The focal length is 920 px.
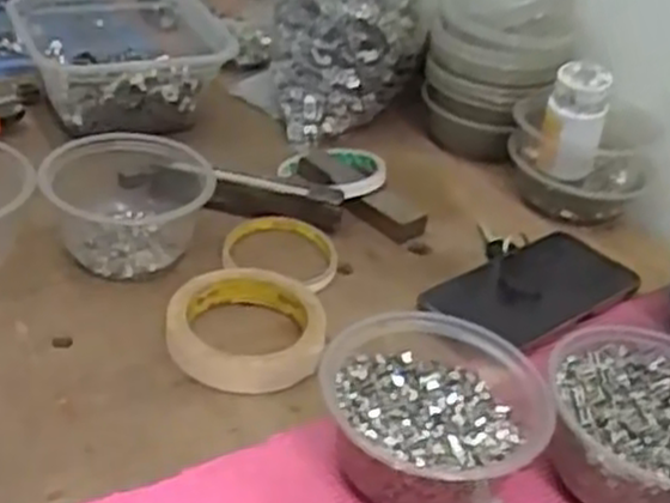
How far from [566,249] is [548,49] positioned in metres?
0.164

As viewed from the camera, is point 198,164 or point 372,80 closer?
point 198,164

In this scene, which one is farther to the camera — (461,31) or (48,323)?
(461,31)

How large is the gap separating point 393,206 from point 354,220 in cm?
3.9

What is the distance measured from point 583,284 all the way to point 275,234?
0.262 meters

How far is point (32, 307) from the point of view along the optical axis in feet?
1.899

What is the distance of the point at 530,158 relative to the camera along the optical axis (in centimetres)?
73.8

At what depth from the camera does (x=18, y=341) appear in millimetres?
546

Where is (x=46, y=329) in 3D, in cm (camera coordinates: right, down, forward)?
(-17.9, 4.9, 56.0)

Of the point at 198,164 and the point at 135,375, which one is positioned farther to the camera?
the point at 198,164

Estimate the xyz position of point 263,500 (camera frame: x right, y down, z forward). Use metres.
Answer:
(-0.036, 0.126, 0.465)

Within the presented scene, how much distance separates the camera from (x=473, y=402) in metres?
0.499

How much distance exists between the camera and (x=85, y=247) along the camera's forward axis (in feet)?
2.045

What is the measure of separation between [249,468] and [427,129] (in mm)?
439

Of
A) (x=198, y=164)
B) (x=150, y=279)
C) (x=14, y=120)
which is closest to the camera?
(x=150, y=279)

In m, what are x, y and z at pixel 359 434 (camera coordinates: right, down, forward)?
(0.012, 0.088, 0.444)

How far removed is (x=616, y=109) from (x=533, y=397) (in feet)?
1.222

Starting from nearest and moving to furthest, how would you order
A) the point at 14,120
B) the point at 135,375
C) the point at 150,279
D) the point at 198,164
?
the point at 135,375 → the point at 150,279 → the point at 198,164 → the point at 14,120

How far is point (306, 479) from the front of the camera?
48.3 centimetres

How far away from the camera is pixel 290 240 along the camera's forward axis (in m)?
0.685

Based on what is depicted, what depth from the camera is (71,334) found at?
558 millimetres

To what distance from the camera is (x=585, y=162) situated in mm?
715

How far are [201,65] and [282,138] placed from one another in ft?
0.358
